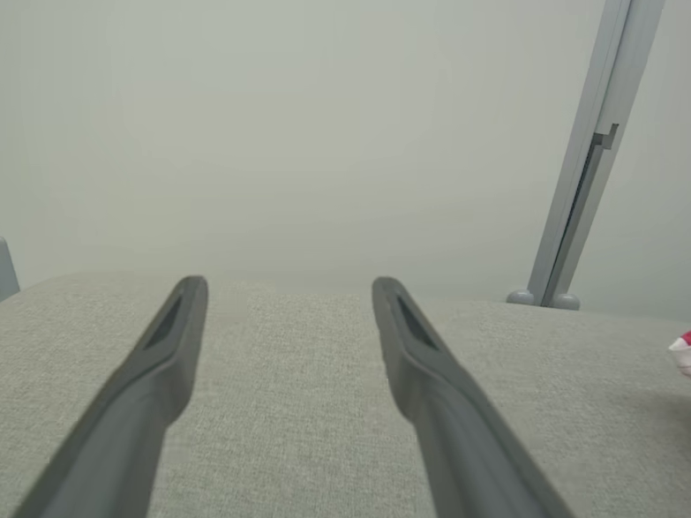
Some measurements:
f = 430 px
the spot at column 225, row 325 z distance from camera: 34.7 centimeters
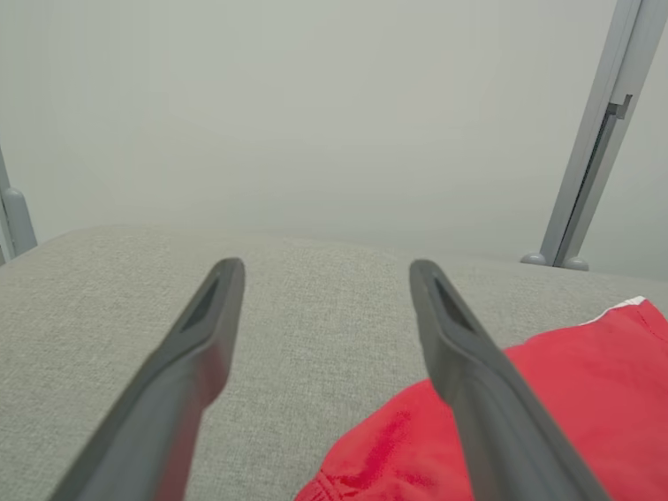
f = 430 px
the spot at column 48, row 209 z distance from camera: 81.7 centimeters
